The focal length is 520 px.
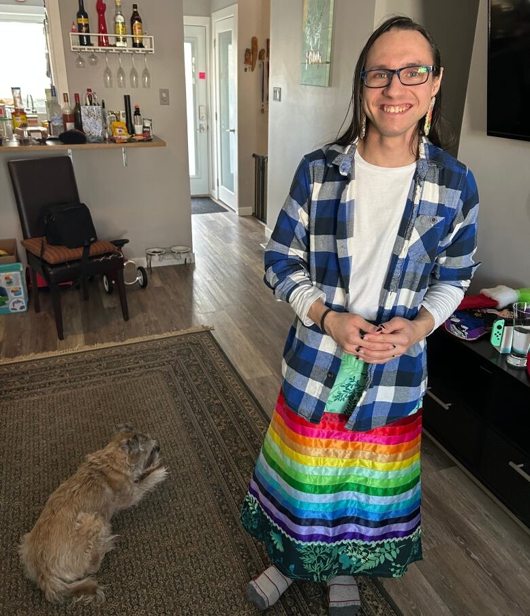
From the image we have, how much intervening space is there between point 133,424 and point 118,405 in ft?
0.60

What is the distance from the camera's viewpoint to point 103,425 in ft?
7.90

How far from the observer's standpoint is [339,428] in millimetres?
1318

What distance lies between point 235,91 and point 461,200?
16.6 feet

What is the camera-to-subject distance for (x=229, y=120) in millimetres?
6125

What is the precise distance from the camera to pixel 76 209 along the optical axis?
128 inches

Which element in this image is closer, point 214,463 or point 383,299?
point 383,299

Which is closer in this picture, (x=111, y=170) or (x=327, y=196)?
(x=327, y=196)

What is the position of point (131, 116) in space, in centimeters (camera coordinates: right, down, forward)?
(-100, -144, 391)

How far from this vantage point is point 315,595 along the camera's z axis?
1.64m

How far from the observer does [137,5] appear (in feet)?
12.3

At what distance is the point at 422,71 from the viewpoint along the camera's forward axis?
3.45 ft

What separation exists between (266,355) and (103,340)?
1.01 metres

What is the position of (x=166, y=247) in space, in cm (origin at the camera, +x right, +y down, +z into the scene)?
(-86, -53, 454)

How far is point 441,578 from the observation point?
1713mm

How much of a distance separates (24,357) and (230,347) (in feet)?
3.86

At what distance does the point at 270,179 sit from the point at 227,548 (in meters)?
3.67

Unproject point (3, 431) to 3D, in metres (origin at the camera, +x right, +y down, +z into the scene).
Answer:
(-1.18, 0.56, 2.34)

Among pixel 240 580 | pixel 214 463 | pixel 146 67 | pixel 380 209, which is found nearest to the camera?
pixel 380 209

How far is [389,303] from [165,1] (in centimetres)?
362

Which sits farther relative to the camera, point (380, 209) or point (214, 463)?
point (214, 463)

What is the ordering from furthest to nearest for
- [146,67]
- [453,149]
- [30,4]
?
[30,4]
[146,67]
[453,149]

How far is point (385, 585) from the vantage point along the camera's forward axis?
168cm
